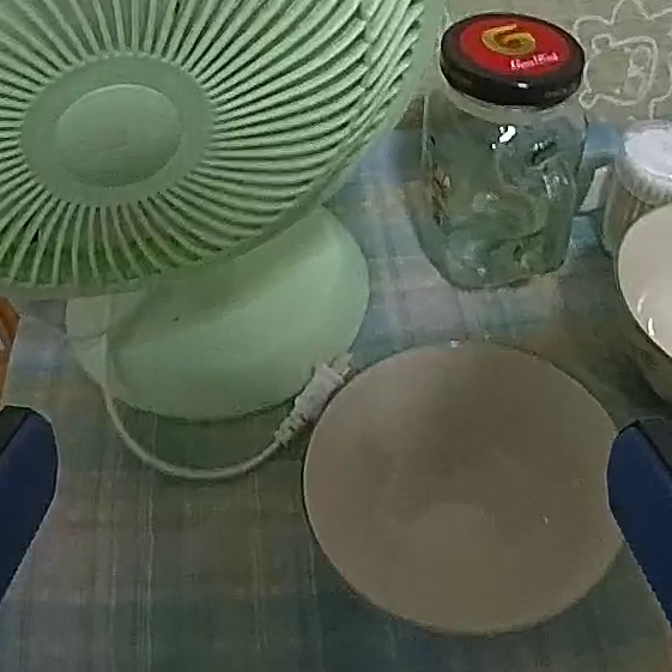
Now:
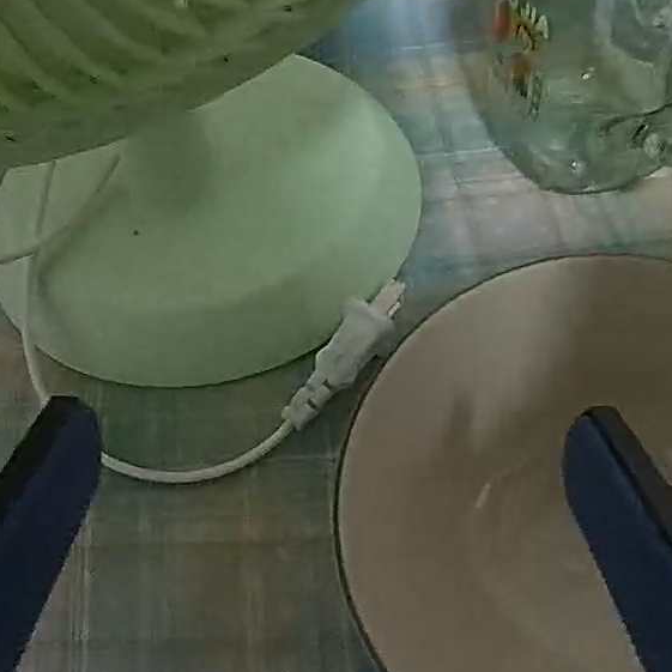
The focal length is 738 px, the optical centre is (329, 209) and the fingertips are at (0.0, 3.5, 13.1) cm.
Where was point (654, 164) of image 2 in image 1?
[528, 272]
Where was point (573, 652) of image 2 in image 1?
[450, 554]
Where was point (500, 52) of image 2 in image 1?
[426, 188]
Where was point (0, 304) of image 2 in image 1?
[79, 364]
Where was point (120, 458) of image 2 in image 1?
[169, 463]
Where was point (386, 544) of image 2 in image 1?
[335, 513]
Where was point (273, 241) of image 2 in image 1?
[271, 322]
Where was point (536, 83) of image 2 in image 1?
[445, 218]
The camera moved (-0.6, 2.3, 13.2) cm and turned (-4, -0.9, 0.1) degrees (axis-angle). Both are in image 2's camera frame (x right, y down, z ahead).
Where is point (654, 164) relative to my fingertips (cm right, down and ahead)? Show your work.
Match in image 1: (528, 272)
Lens distortion: too large to triangulate
Depth by eye ≈ 27.2 cm
Right of the camera ≈ 12.9 cm
Down from the camera ≈ -1.8 cm
Offset = (right, down, depth) - fingertips = (12.9, -1.8, 27.2) - (0.0, 3.5, 13.1) = (12.9, -5.3, 14.1) cm
Would closing now pinch that exact spot? no
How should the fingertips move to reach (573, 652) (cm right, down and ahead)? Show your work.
Match in image 1: (450, 554)
Lens distortion: too large to triangulate
Depth by eye ≈ 13.8 cm
Right of the camera ≈ 5.5 cm
Down from the camera ≈ 10.0 cm
Offset = (right, down, depth) - fingertips = (5.5, 10.0, 13.8) - (0.0, 3.5, 13.1) = (5.5, 6.5, 0.7) cm
Would closing now pinch that exact spot? no
